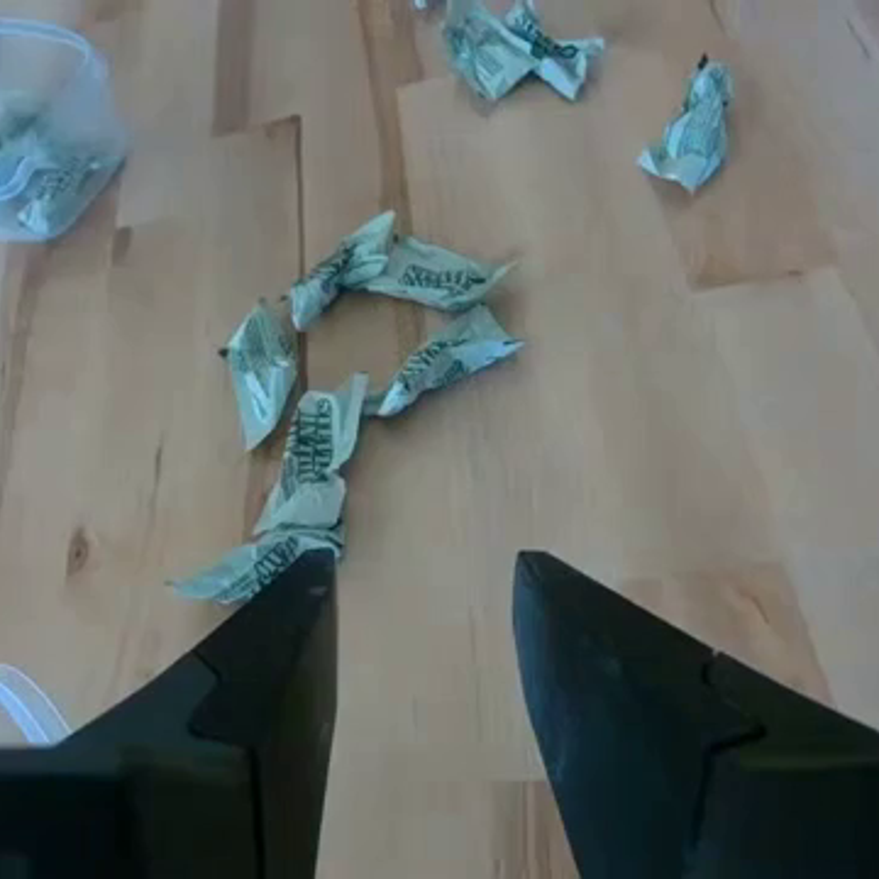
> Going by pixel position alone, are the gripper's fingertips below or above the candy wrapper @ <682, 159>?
below
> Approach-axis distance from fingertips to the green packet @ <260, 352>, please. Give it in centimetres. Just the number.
18.1
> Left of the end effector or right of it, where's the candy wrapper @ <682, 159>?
right
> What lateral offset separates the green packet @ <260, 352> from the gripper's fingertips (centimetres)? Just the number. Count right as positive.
-4.5
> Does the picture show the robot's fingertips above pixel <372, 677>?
yes
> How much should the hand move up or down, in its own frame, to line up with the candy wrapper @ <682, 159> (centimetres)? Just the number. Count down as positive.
-5.6
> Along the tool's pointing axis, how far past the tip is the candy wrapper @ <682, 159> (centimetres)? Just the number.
19.6
